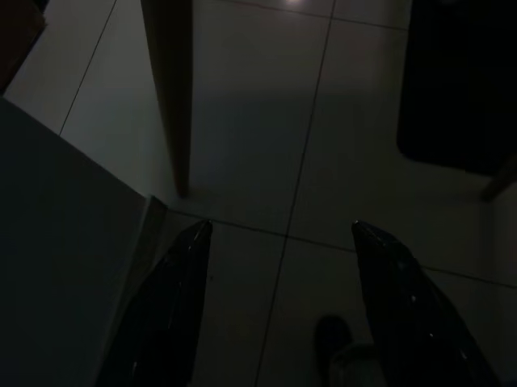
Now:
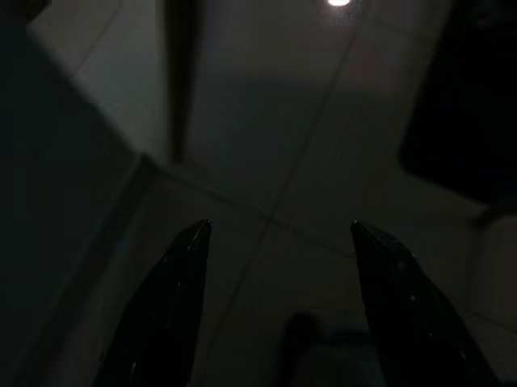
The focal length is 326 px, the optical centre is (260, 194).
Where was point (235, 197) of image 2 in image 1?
[248, 219]
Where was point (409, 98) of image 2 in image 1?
[395, 87]
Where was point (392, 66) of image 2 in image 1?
[371, 59]
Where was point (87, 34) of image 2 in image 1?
[70, 88]
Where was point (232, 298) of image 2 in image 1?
[267, 319]
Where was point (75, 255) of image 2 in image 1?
[109, 312]
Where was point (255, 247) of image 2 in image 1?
[278, 264]
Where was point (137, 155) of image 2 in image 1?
[147, 198]
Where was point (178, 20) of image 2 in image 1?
[170, 77]
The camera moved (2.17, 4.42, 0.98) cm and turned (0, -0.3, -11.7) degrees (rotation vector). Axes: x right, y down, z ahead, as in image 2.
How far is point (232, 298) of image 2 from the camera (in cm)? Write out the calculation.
Same point in image 1: (267, 319)
Lens distortion: small
Without the rotation = (267, 319) rotated by (0, 0.3, 11.7) degrees = (243, 318)
Shift in y = 318 − 298 = 20 px
Pixels from centre = 318 − 194 = 124 px
Depth = (focal length × move down − pixels from centre × move ahead) ÷ shift = (326 × 4.42 − 124 × 0.98) ÷ 20 = (1440.92 − 121.52) ÷ 20 = 1319.4 ÷ 20 = 66.0 cm
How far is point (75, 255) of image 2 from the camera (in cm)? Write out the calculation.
Same point in image 1: (109, 312)
Lens distortion: small
Without the rotation = (109, 312) rotated by (0, 0.3, 11.7) degrees = (90, 279)
Shift in y = 279 − 255 = 24 px
Pixels from centre = 279 − 194 = 85 px
Depth = (focal length × move down − pixels from centre × move ahead) ÷ shift = (326 × 4.42 − 85 × 0.98) ÷ 24 = (1440.92 − 83.3) ÷ 24 = 1357.62 ÷ 24 = 56.6 cm
